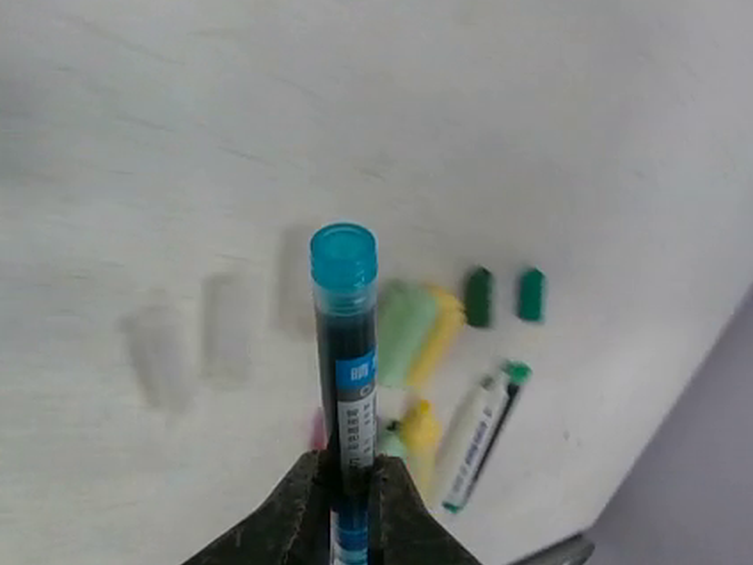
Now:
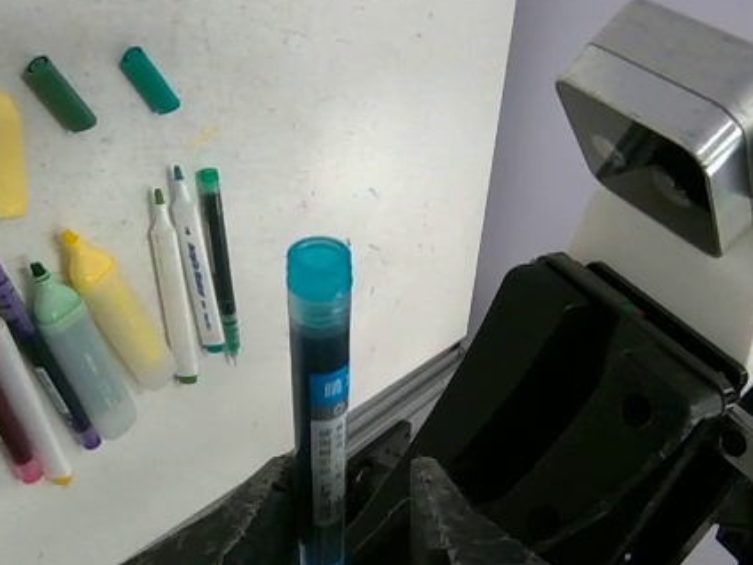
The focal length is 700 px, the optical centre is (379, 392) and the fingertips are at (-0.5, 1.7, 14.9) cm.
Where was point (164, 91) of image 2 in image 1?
[535, 305]
